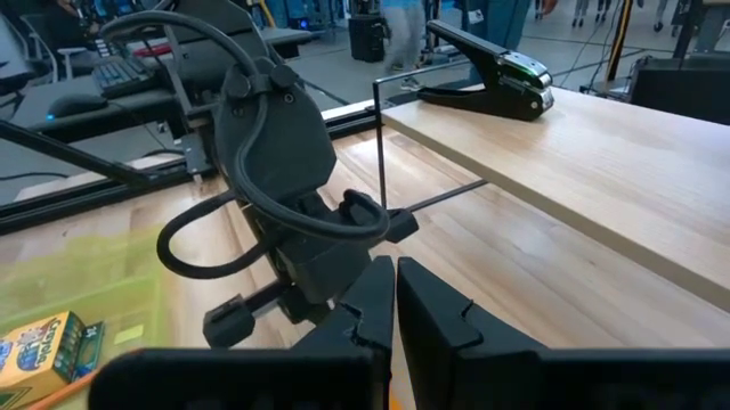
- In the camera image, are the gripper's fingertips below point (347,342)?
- No.
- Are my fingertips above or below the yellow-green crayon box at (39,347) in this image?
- Above.
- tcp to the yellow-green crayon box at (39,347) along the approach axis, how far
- Approx. 15.7 centimeters.
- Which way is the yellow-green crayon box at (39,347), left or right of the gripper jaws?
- Left.
